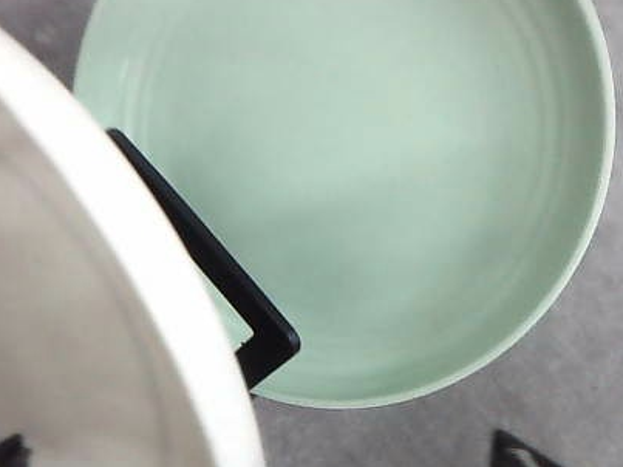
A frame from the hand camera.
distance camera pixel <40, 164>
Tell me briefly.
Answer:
Somewhere near 13.0 centimetres.
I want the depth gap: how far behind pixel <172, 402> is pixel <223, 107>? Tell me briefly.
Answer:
Pixel <223, 107> is 16.8 centimetres farther back.
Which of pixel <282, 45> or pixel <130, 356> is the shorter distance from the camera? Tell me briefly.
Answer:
That would be pixel <130, 356>.
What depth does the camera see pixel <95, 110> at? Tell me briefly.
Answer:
I'd say 29.2 centimetres.
